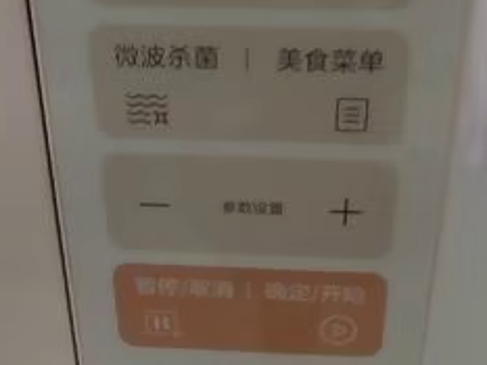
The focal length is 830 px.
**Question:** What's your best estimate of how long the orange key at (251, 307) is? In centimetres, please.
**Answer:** 5.8 cm

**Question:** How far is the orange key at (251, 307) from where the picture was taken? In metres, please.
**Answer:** 0.177 m

